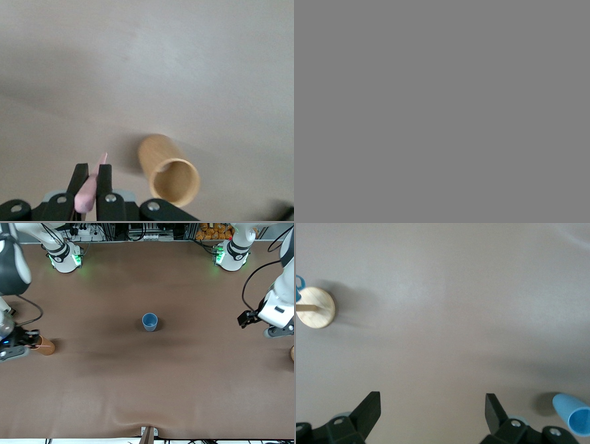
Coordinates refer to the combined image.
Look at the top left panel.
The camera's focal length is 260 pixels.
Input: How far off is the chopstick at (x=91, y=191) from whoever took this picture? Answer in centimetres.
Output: Somewhere near 12.5 cm.
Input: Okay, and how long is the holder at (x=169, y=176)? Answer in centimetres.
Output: Best guess, 14.4 cm.
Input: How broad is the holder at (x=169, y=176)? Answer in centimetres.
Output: That'd be about 7.3 cm.
